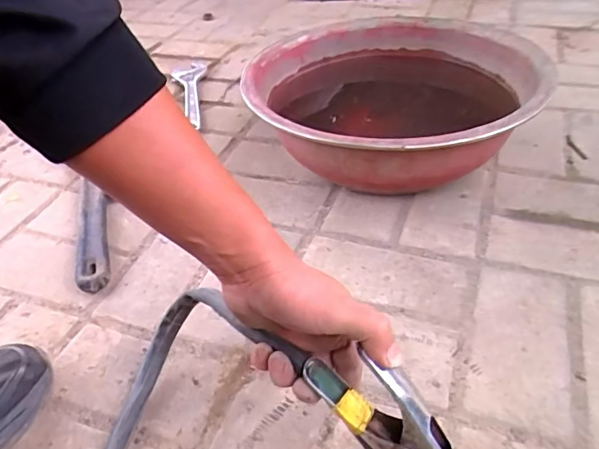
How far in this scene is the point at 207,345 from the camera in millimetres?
503

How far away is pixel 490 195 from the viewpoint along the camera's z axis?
0.640 m

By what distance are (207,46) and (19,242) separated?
669 millimetres

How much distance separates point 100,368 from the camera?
1.620ft

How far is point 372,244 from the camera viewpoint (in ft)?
1.966

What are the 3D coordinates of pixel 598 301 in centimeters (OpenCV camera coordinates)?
(30.6, 7.9, 49.8)

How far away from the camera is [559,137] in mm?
717

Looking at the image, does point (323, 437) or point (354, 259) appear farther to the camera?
point (354, 259)

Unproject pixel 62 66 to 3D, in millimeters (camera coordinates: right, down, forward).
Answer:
(-125, -84, 257)

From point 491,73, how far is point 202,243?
23.09 inches

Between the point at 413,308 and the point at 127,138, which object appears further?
the point at 413,308

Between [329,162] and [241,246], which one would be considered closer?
[241,246]

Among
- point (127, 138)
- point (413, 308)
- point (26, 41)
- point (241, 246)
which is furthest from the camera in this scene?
point (413, 308)

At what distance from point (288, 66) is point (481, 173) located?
33.4 centimetres

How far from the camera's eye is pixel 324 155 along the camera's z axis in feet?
1.929

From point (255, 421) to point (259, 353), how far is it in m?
0.113

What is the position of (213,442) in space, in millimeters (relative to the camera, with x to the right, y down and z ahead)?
(-75, 191, 425)

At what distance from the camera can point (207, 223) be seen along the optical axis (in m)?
0.307

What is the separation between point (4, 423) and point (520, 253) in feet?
1.796

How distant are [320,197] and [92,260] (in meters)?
0.305

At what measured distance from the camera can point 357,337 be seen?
1.000 ft

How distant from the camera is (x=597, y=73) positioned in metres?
0.870

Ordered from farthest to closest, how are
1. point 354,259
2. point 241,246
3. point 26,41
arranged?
point 354,259, point 241,246, point 26,41
